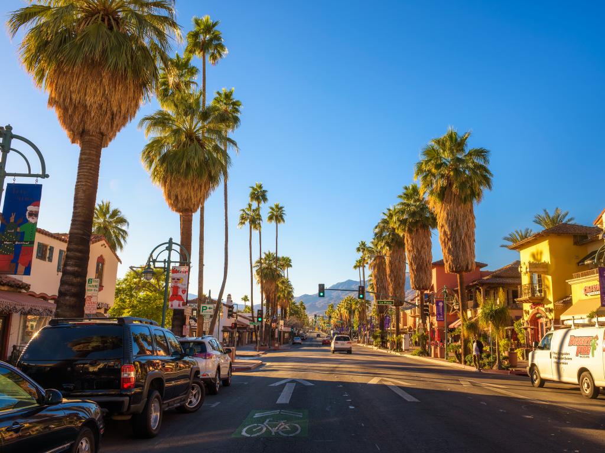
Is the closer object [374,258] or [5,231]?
[5,231]

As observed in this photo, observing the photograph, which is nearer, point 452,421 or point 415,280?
point 452,421

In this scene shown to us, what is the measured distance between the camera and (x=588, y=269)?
3262 centimetres

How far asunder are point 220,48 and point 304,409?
26915mm

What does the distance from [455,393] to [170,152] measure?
1736 centimetres

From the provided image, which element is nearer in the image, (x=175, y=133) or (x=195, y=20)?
(x=175, y=133)

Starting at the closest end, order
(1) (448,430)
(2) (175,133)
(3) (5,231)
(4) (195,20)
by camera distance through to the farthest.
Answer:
(1) (448,430) → (3) (5,231) → (2) (175,133) → (4) (195,20)

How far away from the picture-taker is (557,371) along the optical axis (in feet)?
54.1

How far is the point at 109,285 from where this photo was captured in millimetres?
32625

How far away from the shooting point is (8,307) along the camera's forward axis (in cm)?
1853

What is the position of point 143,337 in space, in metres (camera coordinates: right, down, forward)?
(-2.87, 2.00, 8.66)

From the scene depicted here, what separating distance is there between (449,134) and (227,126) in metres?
16.0

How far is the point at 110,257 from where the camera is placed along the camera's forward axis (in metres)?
33.0

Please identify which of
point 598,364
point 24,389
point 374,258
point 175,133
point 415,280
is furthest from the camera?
point 374,258

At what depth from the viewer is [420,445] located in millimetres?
7574

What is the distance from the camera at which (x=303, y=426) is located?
917 centimetres

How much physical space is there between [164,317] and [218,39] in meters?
19.9

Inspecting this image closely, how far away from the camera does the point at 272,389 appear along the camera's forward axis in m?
15.9

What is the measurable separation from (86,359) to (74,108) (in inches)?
414

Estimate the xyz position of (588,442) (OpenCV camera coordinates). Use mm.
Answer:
(4804, 3631, 8047)

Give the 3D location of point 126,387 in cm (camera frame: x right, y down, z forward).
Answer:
(-277, 255, 755)

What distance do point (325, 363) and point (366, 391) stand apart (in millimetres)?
15639

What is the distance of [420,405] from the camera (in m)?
11.9
